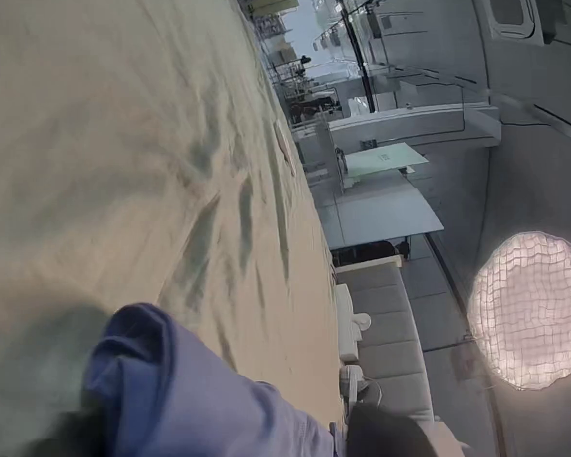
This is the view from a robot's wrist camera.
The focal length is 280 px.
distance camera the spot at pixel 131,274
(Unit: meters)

0.096 m

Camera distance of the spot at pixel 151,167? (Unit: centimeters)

13.5 cm

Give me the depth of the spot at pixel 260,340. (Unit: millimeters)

223 mm

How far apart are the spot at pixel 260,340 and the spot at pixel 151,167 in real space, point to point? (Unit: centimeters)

16.6 cm

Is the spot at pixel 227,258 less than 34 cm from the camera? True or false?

true

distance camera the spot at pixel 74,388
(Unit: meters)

0.055 m

